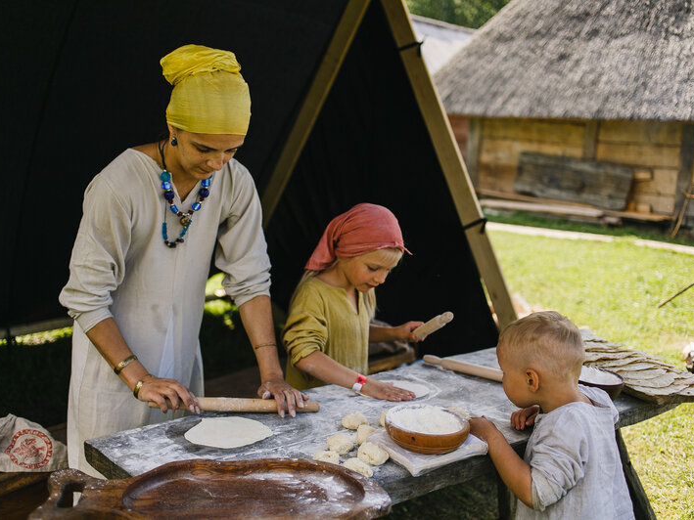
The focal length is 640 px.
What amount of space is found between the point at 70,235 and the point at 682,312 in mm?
4584

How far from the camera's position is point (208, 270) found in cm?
213

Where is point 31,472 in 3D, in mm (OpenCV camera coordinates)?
(-1238, 837, 2557)

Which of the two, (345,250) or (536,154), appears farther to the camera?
(536,154)

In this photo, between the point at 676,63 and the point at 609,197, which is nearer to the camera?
the point at 676,63

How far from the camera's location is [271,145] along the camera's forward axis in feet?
14.1

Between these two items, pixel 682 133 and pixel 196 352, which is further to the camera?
pixel 682 133

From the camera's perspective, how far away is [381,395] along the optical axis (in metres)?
2.08

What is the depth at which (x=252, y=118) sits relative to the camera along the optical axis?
12.9 feet

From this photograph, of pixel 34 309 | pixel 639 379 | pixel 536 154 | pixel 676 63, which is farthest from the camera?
pixel 536 154

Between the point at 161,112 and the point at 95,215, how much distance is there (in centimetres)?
180

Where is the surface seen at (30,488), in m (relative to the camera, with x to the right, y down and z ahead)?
(-1.25, 0.90, 2.57)

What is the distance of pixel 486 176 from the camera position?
40.3 ft

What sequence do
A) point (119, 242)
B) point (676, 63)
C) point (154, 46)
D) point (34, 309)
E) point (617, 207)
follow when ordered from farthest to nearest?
1. point (617, 207)
2. point (676, 63)
3. point (34, 309)
4. point (154, 46)
5. point (119, 242)

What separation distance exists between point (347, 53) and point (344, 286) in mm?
1609

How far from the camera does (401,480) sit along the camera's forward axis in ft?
5.10

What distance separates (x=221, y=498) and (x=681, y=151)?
6.89 meters

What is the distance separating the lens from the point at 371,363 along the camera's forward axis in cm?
379

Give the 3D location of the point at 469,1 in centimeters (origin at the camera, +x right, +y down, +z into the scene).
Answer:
(573, -1211, 2999)

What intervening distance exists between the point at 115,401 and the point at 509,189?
10691 mm

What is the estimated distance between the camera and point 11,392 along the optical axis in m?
4.01

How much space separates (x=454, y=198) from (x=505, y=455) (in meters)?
2.06

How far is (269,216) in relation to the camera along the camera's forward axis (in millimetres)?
3886
